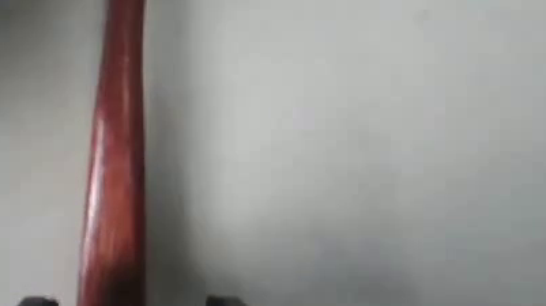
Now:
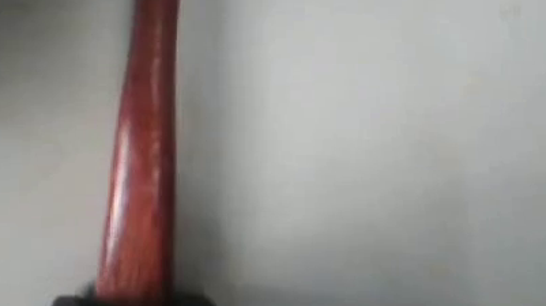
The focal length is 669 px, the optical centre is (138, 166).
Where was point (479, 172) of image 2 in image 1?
[409, 156]
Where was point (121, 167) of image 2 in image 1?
[98, 147]
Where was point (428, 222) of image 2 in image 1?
[365, 200]
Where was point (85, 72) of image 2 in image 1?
[65, 70]
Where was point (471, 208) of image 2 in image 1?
[403, 188]
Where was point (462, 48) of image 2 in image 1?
[390, 48]
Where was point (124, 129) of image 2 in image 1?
[100, 115]
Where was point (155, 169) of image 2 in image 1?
[127, 149]
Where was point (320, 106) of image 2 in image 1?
[269, 99]
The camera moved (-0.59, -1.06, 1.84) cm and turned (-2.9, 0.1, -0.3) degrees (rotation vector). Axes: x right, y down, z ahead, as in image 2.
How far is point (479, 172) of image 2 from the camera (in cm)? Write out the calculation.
In image 1: (409, 156)
Lens distortion: small
Corrected for the turn = (409, 156) rotated by (2.9, -0.1, 0.3) degrees = (408, 124)
Parallax in x = 408 - 479 = -71 px
Pixels from centre = 408 - 138 = 270 px
Depth = (focal length * move right - pixels from centre * move ahead) / parallax = (669 * (-0.59) - 270 * 1.84) / (-71) = (-394.71 - 496.8) / (-71) = -891.51 / (-71) = 12.6 cm
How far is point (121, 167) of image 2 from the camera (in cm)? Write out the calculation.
In image 1: (98, 147)
Lens distortion: small
Corrected for the turn = (98, 147) rotated by (2.9, -0.1, 0.3) degrees = (97, 113)
Parallax in y = 113 - 167 = -54 px
Pixels from centre = 113 - 166 = -53 px
Depth = (focal length * move down - pixels from centre * move ahead) / parallax = (669 * (-1.06) - (-53) * 1.84) / (-54) = (-709.14 - (-97.52)) / (-54) = -611.62 / (-54) = 11.3 cm
